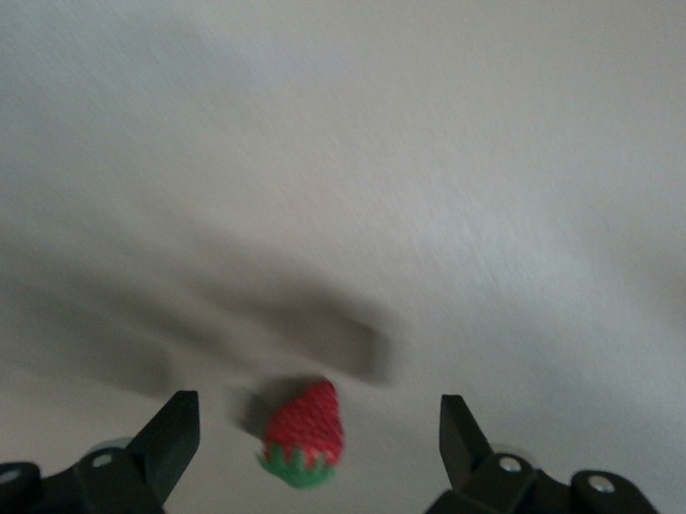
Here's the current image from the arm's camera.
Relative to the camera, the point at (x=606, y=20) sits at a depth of 154 mm.
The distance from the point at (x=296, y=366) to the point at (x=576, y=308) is 123 mm.
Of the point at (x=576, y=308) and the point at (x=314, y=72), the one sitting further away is the point at (x=576, y=308).
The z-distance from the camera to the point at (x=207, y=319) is 157 mm.
